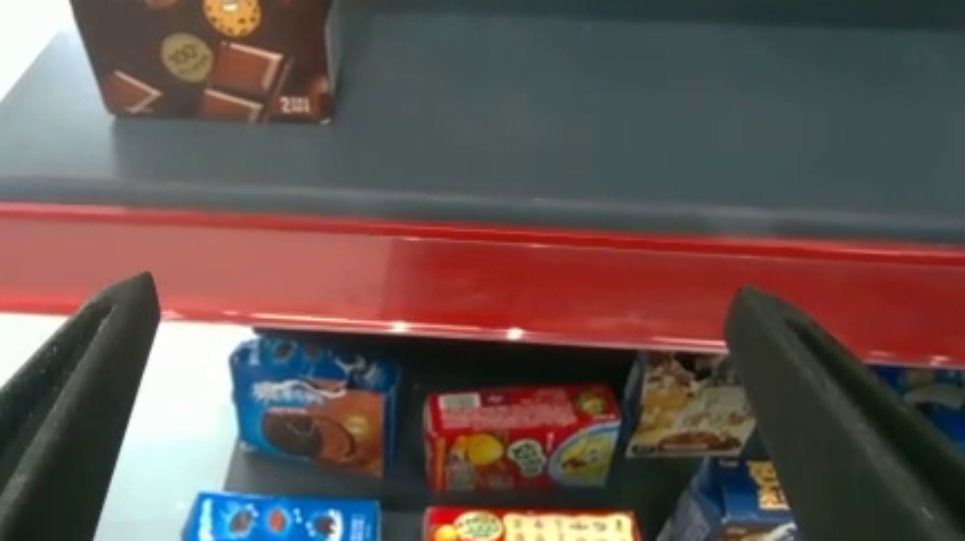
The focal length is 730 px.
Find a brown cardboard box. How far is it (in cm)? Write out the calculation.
Location: (201, 7)
Edge pixels: (81, 30), (328, 30)
Span in pixels = 328 - 81 = 247 px
Actual span ≈ 8.8 cm
Distance = focal length * actual span / span in pixels = 730 * 8.8 / 247 = 26.0 cm
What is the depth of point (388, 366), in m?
0.589
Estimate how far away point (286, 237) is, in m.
0.249
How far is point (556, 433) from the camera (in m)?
0.567
